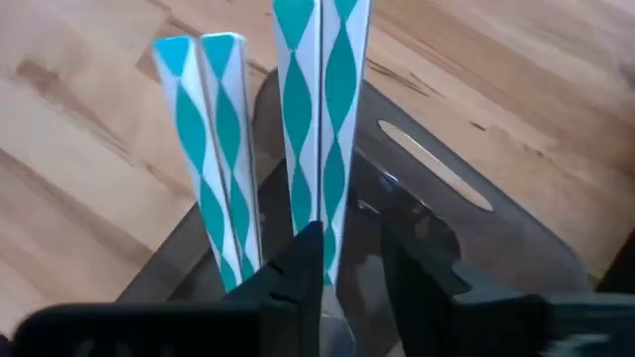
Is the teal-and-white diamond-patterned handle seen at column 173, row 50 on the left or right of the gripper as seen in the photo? Left.
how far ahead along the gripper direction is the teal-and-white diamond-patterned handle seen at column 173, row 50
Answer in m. Approximately 0.028 m.
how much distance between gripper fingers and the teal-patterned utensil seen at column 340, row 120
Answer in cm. Approximately 3.8 cm.
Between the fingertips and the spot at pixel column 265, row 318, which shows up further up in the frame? The fingertips.
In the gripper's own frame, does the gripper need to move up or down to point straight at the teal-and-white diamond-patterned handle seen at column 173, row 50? Up.
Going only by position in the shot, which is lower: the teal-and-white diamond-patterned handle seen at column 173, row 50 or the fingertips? The fingertips.
